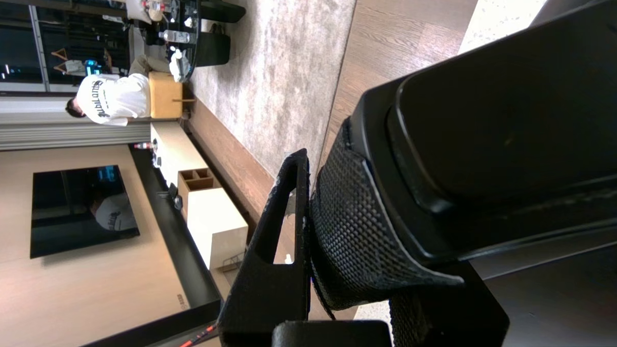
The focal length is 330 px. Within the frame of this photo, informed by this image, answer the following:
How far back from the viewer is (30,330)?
2181 millimetres

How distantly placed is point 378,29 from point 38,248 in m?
3.07

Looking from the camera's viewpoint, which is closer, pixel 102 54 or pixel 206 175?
pixel 206 175

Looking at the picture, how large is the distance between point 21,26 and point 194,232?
3179mm

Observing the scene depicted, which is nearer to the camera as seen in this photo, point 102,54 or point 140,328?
point 140,328

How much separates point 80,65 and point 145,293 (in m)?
3.26

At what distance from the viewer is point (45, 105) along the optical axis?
3887mm

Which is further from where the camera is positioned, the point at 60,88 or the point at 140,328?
the point at 60,88

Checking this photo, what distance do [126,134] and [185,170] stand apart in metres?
1.57

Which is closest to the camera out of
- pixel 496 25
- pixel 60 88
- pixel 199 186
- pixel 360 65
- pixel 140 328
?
pixel 496 25

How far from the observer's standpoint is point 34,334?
2.16 metres

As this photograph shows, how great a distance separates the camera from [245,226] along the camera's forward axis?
2.75m

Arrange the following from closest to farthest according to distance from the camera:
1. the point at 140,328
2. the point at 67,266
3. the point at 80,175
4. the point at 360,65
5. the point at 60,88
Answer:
the point at 360,65
the point at 140,328
the point at 67,266
the point at 80,175
the point at 60,88

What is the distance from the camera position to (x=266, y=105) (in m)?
2.42

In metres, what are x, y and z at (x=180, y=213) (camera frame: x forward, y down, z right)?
(3.346, 0.401, -1.286)

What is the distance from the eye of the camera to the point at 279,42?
217.8 cm

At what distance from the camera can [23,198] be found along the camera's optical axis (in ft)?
10.36

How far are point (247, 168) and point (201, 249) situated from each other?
82.4cm

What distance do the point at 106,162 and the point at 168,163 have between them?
0.92 metres

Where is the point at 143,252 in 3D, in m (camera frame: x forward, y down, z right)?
(2.863, 0.686, -1.422)

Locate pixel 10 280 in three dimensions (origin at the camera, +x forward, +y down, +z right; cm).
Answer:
(245.2, 78.9, -220.4)

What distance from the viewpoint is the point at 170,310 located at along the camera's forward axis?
8.073 ft

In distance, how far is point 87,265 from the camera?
8.730 ft
